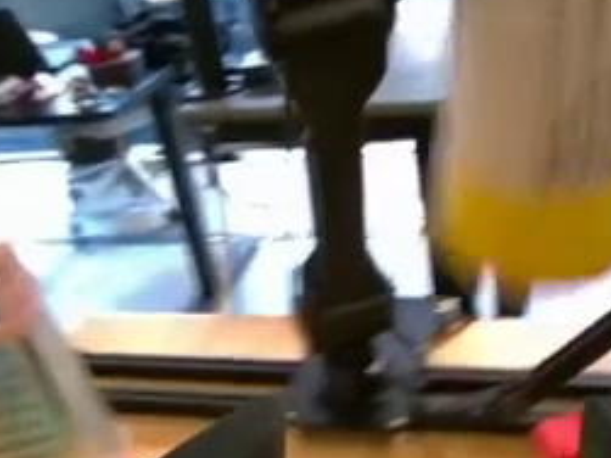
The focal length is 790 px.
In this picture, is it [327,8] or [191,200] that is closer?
[327,8]

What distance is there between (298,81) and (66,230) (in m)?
2.879

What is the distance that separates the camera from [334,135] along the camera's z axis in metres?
0.535

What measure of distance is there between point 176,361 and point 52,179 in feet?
10.043

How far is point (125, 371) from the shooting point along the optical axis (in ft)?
2.808

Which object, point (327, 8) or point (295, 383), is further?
point (295, 383)

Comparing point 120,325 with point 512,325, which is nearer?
point 512,325

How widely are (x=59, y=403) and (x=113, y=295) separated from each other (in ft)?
6.852

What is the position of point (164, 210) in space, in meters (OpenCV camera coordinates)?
(-0.565, -0.067, 3.241)

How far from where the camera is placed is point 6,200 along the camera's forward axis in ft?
11.676

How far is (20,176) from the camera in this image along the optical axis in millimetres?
3803

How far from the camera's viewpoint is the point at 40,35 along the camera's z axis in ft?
8.904

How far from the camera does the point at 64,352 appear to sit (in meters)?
0.682

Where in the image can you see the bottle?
(561, 66)

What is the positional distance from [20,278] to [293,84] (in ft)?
0.935

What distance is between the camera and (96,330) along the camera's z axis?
3.072 ft

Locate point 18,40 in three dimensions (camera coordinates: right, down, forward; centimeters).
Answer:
(-82.9, -54.1, 238.7)

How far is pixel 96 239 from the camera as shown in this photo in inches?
123.56
